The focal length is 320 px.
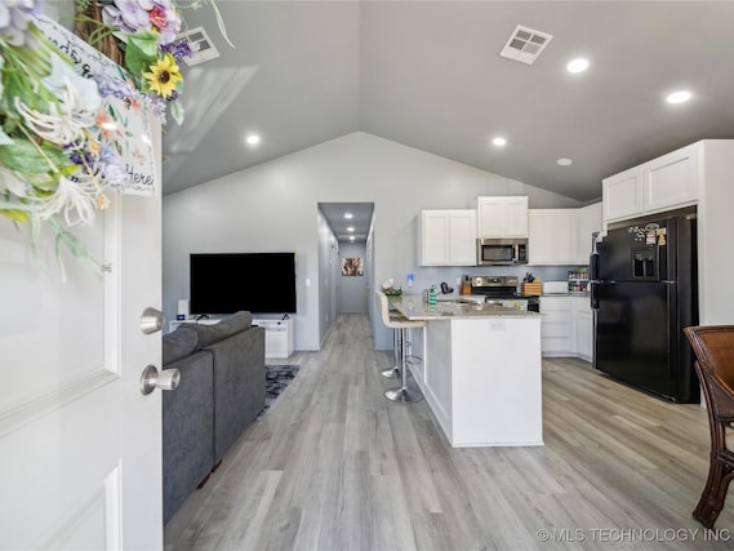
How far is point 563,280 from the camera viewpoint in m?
5.05

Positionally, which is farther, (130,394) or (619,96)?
(619,96)

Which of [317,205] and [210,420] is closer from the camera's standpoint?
[210,420]

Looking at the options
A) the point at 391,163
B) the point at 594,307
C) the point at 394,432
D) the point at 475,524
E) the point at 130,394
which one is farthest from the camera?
the point at 391,163

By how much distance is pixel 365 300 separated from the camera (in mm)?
10845

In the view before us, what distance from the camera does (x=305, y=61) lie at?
3130mm

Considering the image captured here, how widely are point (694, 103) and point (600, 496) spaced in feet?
10.7

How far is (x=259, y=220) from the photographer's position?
5.11 metres

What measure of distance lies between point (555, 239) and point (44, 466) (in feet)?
17.8

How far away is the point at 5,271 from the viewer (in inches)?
16.1

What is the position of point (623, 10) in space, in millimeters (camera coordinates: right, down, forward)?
(1726, -1785, 2206)

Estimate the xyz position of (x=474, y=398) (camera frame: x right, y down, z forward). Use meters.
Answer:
(0.75, 0.87, 2.28)

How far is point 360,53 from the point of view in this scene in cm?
325

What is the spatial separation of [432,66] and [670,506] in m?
3.65

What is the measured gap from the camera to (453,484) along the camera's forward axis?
1.85 meters

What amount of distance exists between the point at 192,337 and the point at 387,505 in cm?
141

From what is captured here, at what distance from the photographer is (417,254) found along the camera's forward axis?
5.04m

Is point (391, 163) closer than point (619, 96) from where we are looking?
No

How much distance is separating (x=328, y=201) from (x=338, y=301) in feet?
17.2

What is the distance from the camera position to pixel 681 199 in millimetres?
2946

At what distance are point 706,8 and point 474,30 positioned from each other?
142 cm

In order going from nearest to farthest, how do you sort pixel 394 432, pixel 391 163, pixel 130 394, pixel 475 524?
pixel 130 394, pixel 475 524, pixel 394 432, pixel 391 163

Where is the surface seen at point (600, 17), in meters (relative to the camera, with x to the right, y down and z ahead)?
(1.63, -1.80, 2.28)
